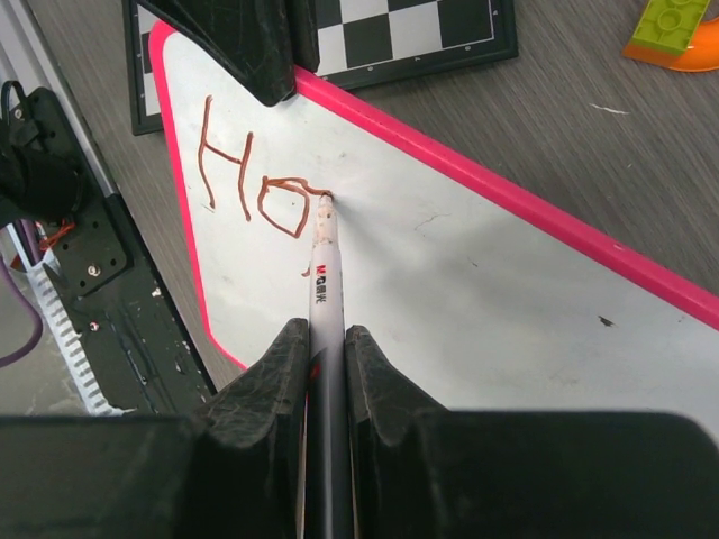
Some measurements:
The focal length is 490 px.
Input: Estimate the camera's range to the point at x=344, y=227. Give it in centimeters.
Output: about 19.0 centimeters
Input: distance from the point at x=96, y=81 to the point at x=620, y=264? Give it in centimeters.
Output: about 48.0 centimeters
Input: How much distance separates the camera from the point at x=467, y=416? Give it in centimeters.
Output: about 3.5 centimeters
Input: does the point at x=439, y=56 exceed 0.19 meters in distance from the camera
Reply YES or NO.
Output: YES
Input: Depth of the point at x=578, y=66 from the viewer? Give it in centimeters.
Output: about 34.9 centimeters
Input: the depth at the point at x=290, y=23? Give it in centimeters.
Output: about 14.3 centimeters
